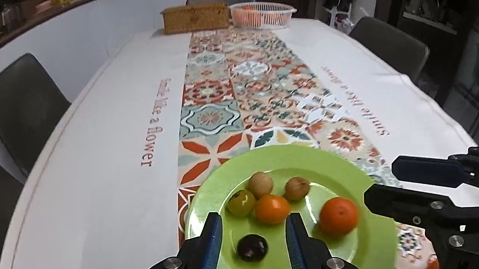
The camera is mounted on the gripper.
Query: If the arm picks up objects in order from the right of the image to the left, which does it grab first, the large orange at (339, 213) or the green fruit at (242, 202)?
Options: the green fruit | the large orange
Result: the large orange
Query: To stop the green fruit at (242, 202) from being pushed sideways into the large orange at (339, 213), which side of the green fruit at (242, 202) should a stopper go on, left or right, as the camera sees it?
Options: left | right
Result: right
